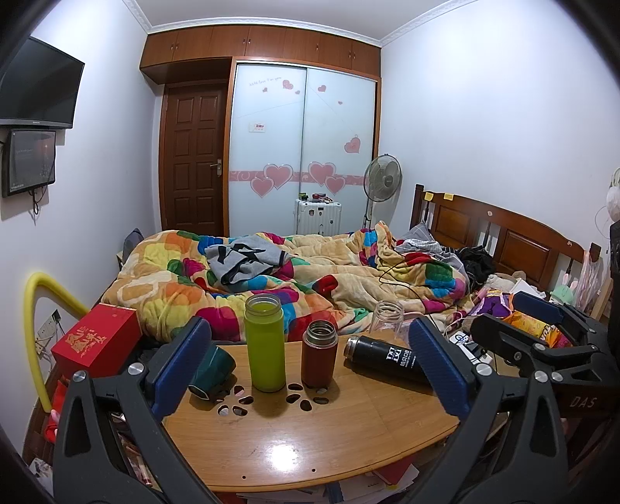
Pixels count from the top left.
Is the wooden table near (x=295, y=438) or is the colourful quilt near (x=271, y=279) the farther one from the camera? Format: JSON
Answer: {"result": "colourful quilt"}
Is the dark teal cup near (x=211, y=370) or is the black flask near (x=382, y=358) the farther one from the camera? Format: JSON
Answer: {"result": "black flask"}
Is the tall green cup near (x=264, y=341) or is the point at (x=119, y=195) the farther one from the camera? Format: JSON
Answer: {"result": "point at (x=119, y=195)"}
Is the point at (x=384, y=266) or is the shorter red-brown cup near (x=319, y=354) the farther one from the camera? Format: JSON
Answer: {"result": "point at (x=384, y=266)"}
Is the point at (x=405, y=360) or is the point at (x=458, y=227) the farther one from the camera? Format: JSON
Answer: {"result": "point at (x=458, y=227)"}
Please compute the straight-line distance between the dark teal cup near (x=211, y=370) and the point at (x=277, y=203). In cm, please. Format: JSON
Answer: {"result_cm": 206.7}
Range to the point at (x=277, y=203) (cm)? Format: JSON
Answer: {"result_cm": 228.5}
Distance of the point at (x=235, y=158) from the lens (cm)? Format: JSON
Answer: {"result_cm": 204.4}
